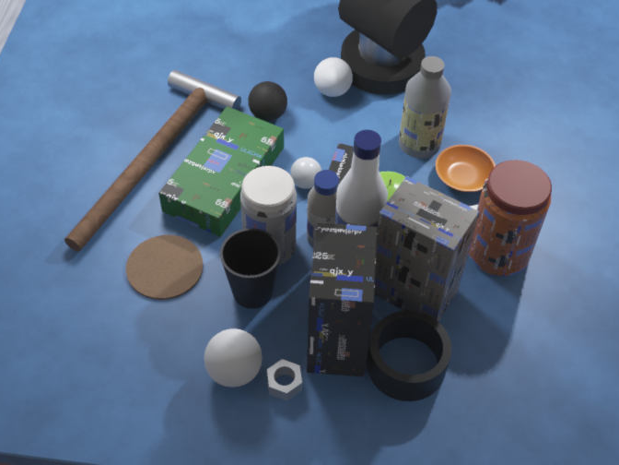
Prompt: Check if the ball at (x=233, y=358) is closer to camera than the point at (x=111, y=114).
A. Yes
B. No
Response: A.

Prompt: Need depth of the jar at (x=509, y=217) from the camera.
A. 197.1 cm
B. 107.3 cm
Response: B.

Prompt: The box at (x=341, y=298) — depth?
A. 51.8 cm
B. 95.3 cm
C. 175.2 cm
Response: B.

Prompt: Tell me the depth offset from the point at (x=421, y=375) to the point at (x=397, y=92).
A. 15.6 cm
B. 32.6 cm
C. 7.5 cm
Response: B.

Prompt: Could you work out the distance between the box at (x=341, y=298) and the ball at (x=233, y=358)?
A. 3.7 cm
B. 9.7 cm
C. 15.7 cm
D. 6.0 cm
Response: C.

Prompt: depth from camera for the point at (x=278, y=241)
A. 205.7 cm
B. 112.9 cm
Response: B.

